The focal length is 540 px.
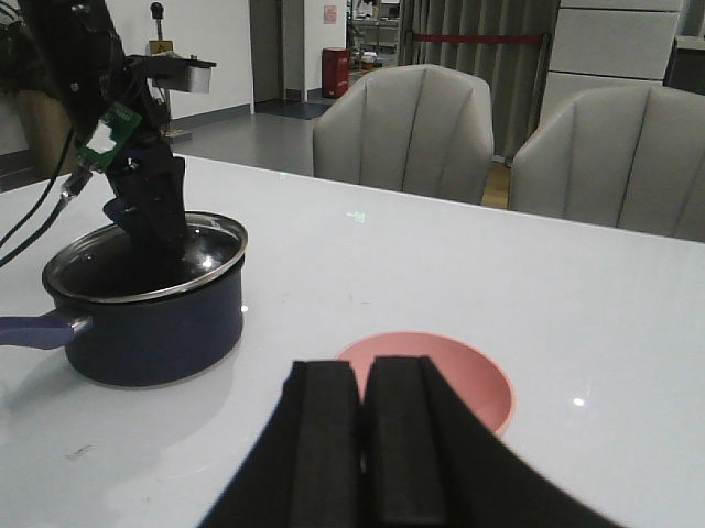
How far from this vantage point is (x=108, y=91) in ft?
1.33

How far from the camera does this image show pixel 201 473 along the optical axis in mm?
385

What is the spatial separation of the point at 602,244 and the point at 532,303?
23.7cm

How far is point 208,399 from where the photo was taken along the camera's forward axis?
455 millimetres

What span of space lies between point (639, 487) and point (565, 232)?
1.640 feet

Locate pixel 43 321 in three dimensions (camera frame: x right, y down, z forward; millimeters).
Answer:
(-226, 52, 405)

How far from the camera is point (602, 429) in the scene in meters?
0.44

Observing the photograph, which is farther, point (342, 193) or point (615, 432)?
point (342, 193)

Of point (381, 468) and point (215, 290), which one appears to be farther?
point (215, 290)

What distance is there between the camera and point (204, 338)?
1.545 ft

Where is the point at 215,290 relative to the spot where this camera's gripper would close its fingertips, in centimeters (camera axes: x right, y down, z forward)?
(-11.6, 0.2, 34.2)

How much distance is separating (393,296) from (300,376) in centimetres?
53.0

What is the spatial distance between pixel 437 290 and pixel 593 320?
17.0 cm

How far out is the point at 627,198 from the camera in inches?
47.94

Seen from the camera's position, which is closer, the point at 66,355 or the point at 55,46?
the point at 55,46

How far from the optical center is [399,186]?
1.48m

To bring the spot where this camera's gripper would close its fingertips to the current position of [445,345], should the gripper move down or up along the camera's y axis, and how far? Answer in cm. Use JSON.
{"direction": "down", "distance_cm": 4.6}

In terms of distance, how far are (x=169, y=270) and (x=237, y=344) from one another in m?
0.10

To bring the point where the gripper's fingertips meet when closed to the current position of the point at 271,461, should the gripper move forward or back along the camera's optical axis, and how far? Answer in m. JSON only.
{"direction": "back", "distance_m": 0.037}

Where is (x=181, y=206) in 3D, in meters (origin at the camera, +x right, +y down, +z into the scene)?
(-0.149, -0.040, 0.483)

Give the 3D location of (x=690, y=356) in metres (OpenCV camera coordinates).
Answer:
(0.334, 0.104, 0.536)

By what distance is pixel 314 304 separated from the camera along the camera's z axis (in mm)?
605

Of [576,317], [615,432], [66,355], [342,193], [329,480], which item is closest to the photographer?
[329,480]

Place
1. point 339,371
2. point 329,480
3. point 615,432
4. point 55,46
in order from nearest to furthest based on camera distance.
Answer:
point 329,480 → point 339,371 → point 55,46 → point 615,432

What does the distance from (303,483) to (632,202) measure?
4.283 feet

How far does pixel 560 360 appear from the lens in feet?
1.72

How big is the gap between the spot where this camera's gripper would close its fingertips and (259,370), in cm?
39.3
